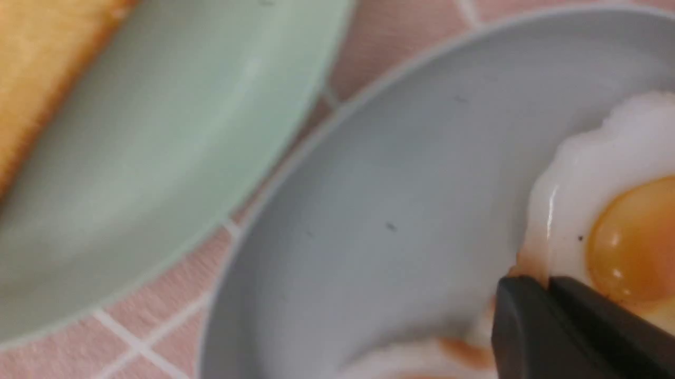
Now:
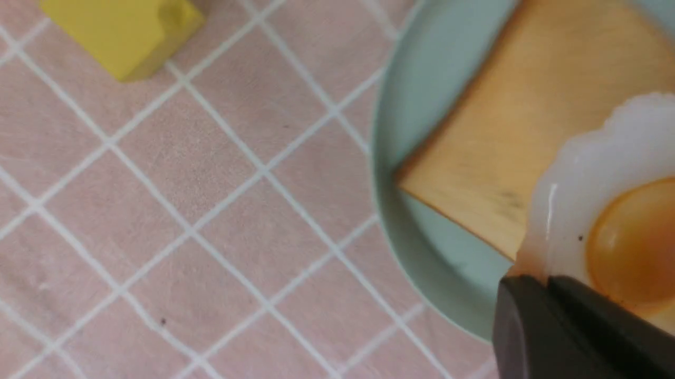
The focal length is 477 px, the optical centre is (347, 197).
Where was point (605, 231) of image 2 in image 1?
moved
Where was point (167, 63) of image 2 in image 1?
out of view
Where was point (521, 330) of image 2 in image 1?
on the gripper
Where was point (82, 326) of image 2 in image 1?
out of view
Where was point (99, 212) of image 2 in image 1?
out of view
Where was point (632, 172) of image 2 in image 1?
moved
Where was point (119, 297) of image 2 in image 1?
out of view
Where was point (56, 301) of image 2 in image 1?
out of view
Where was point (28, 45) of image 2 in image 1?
out of view
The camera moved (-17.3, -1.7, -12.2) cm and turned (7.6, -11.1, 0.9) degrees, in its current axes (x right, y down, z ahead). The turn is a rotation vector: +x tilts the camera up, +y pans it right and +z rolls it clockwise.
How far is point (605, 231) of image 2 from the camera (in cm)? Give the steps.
In image 1: it moved, so can't triangulate
Depth ≈ 11.3 cm
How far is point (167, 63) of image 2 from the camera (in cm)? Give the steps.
In image 1: out of view, so can't triangulate
Depth ≈ 20.3 cm
